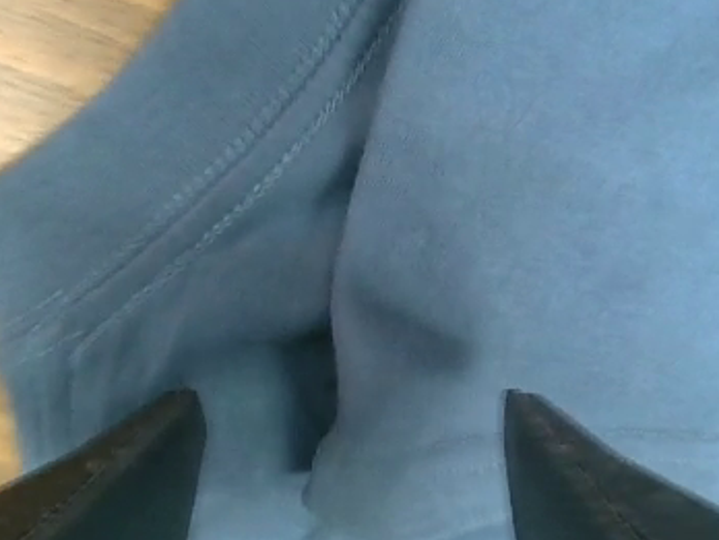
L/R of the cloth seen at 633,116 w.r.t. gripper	Right.
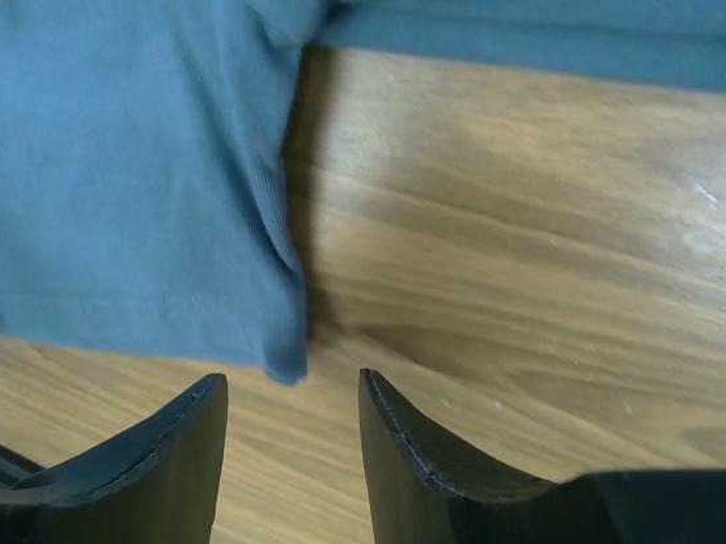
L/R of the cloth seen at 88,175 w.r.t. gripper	Left.
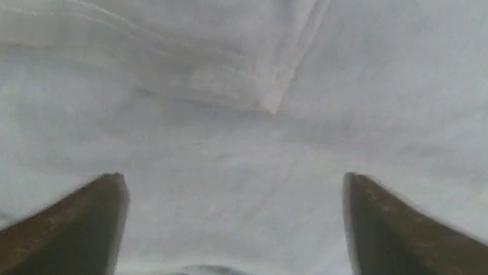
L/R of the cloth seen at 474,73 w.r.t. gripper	Right.
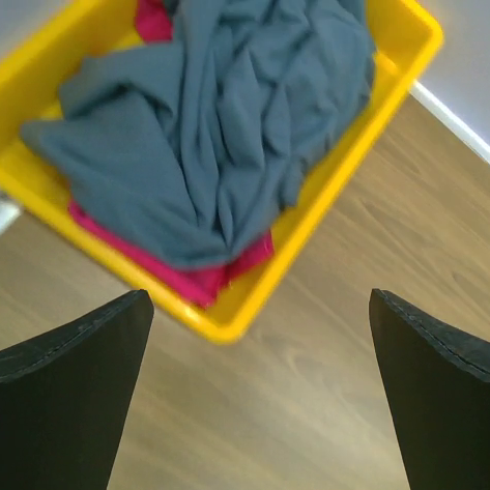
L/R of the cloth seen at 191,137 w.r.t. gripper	Left.
